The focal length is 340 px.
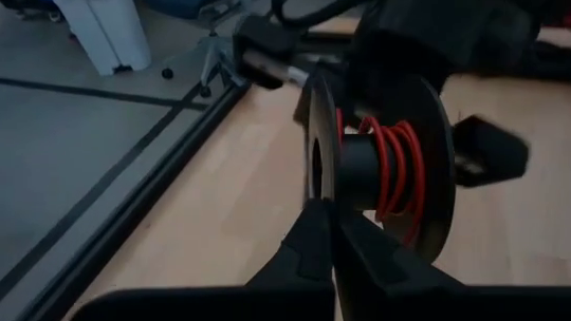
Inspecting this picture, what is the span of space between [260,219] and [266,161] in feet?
0.275

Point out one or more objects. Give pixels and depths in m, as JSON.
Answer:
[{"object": "black spool", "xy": [360, 166], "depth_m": 0.120}]

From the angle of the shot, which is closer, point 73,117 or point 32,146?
point 32,146

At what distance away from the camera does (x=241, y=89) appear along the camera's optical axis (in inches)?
19.80

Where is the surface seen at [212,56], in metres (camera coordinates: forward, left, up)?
(2.124, 0.449, 0.640)

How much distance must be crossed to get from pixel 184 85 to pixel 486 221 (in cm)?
205.4

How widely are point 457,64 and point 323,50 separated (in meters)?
0.423

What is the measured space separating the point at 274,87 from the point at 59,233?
4.848ft

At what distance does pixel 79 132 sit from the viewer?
6.190 ft

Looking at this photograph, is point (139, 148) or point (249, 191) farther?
point (139, 148)

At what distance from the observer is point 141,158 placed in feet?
5.433

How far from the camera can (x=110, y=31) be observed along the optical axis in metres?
2.166

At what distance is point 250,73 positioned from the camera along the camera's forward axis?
0.740 feet

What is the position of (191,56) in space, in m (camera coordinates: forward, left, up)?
(2.339, 0.629, 0.704)

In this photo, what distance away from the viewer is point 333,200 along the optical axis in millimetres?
102

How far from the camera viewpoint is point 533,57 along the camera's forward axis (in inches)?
17.99

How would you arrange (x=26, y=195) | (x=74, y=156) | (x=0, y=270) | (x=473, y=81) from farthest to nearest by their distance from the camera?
(x=74, y=156), (x=26, y=195), (x=0, y=270), (x=473, y=81)

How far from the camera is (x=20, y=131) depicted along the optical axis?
195.3cm
